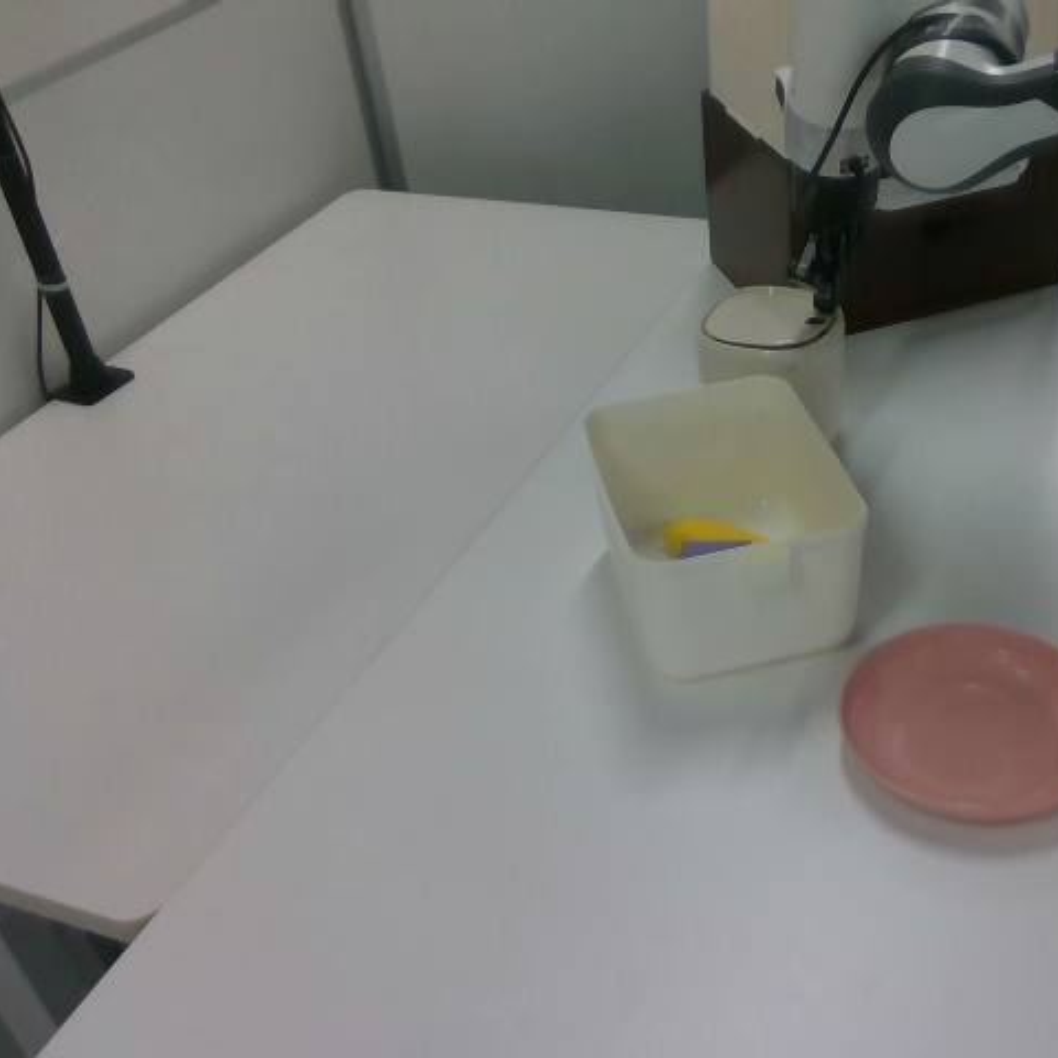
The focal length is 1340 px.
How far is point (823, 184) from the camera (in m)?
1.11
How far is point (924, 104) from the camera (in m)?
0.93
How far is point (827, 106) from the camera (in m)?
1.04
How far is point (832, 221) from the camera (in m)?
1.14
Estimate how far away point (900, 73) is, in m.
0.95
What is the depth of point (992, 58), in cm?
95.9
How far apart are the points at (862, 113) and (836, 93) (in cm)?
2.9
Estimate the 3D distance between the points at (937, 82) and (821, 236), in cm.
24.1
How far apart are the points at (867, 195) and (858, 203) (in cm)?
1.0
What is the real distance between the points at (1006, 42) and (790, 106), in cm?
17.8
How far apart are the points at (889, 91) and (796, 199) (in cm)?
20.7
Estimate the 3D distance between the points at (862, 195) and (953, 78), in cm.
20.1
